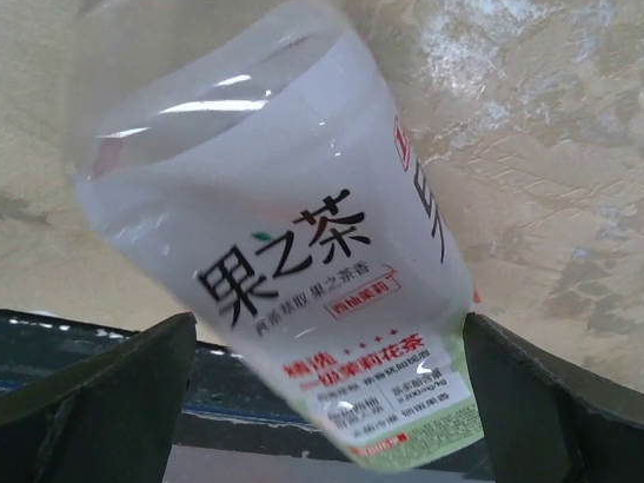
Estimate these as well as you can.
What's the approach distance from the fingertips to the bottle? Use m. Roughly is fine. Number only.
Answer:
0.02
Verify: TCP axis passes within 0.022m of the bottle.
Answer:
No
